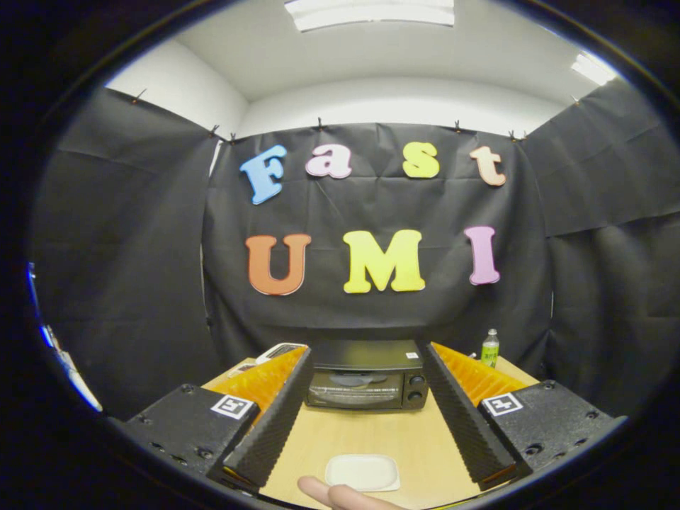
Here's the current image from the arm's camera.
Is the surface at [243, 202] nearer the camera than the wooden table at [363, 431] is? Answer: No.
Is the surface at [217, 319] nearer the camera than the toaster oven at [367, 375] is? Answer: No.
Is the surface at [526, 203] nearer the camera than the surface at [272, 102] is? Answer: Yes.
